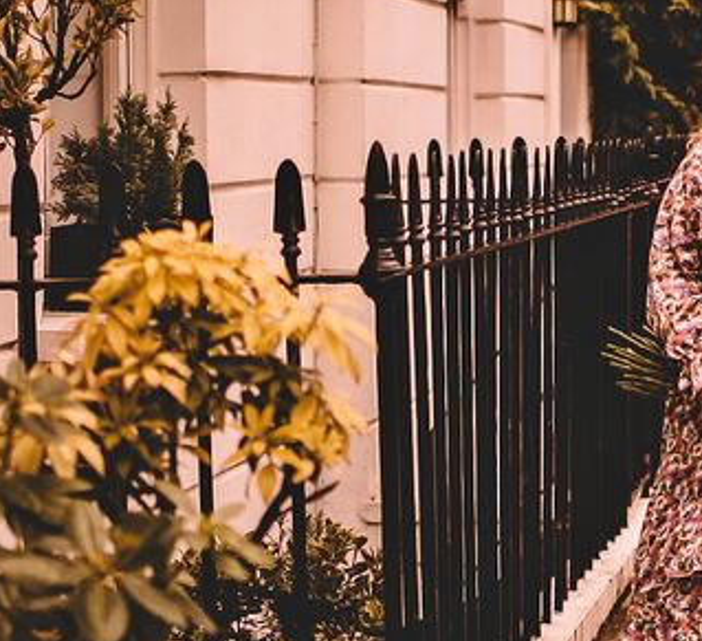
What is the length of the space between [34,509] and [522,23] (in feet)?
37.9

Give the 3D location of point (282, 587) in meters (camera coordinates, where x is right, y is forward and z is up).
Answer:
(-0.17, 5.91, -0.65)

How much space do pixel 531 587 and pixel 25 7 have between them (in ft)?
7.49

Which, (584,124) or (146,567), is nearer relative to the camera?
(146,567)

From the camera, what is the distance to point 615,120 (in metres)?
16.7

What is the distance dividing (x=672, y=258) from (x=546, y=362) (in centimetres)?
160

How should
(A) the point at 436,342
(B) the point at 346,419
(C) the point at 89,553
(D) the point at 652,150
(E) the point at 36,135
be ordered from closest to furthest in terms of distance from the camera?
1. (C) the point at 89,553
2. (B) the point at 346,419
3. (A) the point at 436,342
4. (E) the point at 36,135
5. (D) the point at 652,150

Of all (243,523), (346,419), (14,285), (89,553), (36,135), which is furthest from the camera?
(243,523)

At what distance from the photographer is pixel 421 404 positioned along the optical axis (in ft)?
17.6

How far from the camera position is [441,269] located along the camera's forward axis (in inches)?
219

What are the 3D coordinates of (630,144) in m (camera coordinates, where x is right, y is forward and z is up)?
(1.05, 9.10, 0.66)

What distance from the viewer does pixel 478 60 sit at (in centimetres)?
1369

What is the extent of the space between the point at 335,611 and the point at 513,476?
33.5 inches

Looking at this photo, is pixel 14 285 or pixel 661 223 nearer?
pixel 14 285

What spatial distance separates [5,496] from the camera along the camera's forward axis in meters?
3.05

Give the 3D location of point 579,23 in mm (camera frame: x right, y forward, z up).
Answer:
(1496, 15890, 1942)

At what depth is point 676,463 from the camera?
5.68m

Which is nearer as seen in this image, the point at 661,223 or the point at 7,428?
the point at 7,428

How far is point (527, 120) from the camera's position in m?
14.3

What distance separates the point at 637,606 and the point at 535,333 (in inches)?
50.9

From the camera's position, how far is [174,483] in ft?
11.2

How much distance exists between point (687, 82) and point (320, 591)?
11.6 meters

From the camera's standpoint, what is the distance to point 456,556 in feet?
18.7
